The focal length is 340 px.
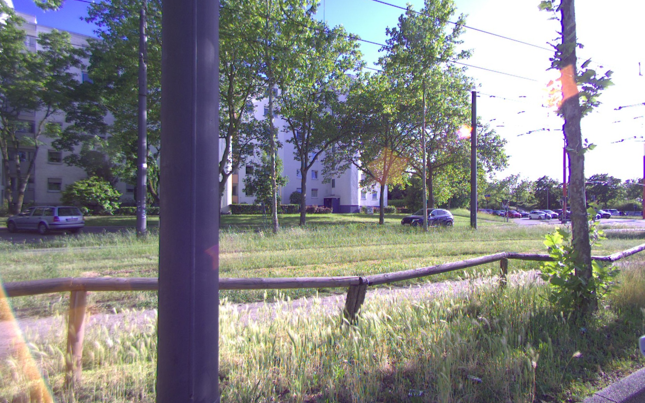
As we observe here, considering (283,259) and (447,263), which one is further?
(283,259)

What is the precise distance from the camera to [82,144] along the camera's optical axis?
29299mm

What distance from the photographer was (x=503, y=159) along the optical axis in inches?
1292

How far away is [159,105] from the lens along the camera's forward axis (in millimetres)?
1801

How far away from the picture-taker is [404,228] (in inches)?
724

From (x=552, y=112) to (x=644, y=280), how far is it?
9.76 feet

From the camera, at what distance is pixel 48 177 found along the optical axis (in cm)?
3478

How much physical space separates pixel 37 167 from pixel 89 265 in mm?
35780

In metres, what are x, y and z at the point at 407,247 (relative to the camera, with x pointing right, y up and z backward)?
(2.57, -1.35, -10.33)

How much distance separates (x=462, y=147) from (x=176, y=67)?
97.4 ft

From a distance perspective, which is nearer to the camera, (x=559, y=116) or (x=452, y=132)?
(x=559, y=116)

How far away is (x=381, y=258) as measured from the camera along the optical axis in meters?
8.67

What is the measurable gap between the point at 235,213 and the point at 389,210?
28040 millimetres

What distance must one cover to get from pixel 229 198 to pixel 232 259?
38751 millimetres

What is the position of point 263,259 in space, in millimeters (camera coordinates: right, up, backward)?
(-1432, -1359, -8322)

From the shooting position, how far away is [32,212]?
18.0 m

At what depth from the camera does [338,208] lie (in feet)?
173

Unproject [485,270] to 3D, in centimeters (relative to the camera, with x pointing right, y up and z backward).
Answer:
(359, -146, -749)

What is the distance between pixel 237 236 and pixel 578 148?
32.6ft

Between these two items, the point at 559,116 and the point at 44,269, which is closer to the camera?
the point at 559,116

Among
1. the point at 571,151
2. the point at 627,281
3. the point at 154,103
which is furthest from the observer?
the point at 627,281

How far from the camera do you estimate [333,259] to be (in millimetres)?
8700

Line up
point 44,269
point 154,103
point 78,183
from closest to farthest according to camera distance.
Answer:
point 154,103, point 44,269, point 78,183
